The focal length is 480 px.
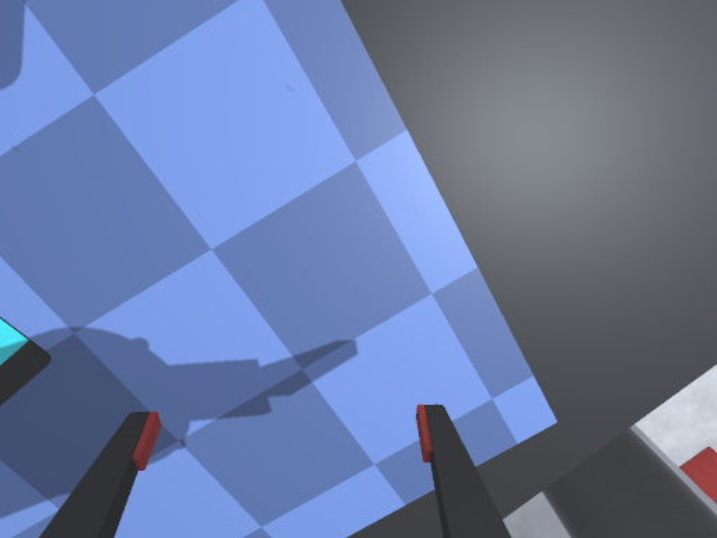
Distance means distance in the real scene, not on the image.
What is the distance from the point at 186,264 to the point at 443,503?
0.102 meters

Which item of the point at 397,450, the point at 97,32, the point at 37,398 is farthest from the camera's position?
the point at 397,450

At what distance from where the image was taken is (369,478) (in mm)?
193

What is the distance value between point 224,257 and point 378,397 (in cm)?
7.7

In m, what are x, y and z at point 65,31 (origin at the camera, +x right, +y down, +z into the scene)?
(-0.077, -0.063, 0.126)

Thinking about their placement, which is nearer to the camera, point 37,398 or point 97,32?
point 97,32

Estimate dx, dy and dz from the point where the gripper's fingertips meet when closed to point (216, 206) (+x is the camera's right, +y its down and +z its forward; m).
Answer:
(-0.024, -0.061, 0.010)

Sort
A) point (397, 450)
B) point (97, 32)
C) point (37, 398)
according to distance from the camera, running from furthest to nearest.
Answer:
point (397, 450) > point (37, 398) > point (97, 32)

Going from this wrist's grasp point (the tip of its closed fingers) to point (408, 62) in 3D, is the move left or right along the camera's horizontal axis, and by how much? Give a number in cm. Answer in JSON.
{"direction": "right", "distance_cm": 3.4}

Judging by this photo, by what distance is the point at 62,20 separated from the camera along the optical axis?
4.94 inches

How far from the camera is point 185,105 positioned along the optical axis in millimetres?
136

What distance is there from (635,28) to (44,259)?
0.634ft

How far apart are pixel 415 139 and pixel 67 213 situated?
0.350 feet

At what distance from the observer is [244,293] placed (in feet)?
0.520

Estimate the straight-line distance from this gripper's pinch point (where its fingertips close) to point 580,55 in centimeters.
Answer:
13.8

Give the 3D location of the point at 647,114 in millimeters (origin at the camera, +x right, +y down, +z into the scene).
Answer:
(94, -50, 156)

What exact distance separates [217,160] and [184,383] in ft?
0.257

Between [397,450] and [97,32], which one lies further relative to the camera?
[397,450]

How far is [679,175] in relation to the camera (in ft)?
0.541

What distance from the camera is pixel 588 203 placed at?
16.4 centimetres

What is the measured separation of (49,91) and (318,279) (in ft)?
0.304

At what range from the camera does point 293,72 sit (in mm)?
137

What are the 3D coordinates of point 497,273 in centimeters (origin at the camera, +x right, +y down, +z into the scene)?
(4.9, 0.2, 16.9)

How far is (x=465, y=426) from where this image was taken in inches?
7.48

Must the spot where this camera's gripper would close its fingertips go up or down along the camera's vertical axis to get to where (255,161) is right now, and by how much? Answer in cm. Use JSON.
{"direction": "up", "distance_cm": 7.4}

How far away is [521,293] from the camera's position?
6.81 inches
